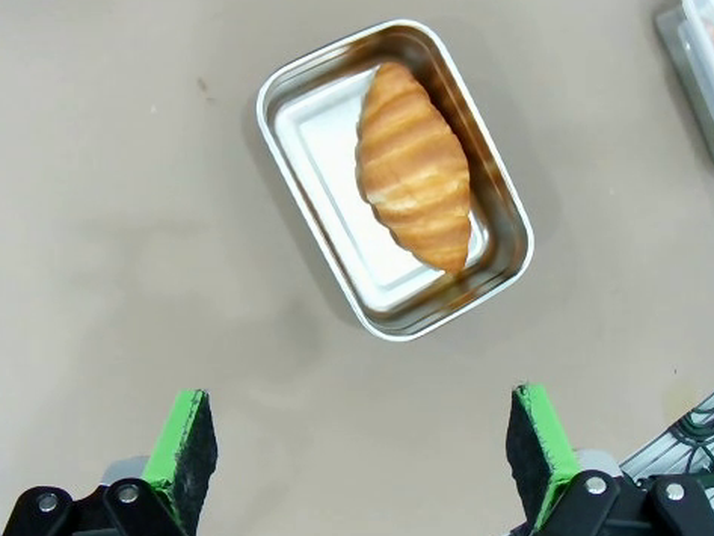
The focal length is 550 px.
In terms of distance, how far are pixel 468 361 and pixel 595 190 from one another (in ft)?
0.56

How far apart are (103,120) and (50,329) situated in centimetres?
15.4

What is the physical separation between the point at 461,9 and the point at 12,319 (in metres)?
0.40

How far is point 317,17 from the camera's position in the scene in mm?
361

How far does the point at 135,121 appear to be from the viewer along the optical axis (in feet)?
1.14

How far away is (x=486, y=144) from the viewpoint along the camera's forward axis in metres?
0.33

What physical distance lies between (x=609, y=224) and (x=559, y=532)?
0.38m

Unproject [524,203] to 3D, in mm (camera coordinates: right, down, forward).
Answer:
(126, -48, 397)

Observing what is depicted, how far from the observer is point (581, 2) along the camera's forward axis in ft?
1.29

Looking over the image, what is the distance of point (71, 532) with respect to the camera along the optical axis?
0.279 feet

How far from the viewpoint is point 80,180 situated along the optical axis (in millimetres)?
344

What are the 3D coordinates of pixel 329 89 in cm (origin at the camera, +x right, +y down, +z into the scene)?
(-1.8, -12.2, 36.1)

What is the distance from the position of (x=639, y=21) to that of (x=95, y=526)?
20.03 inches

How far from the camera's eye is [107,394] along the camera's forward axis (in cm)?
36.0

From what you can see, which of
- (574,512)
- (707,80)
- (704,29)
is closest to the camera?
(574,512)

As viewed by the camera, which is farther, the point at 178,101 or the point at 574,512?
the point at 178,101

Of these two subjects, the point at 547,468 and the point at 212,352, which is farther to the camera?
the point at 212,352

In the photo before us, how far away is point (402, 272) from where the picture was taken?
0.38 metres

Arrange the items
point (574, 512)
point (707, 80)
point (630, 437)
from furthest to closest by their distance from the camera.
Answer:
point (630, 437), point (707, 80), point (574, 512)

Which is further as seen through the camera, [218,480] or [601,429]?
[601,429]

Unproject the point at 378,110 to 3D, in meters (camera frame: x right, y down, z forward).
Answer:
(0.014, -0.102, 0.345)

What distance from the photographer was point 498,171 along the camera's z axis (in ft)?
1.09

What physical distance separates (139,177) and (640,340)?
419 mm
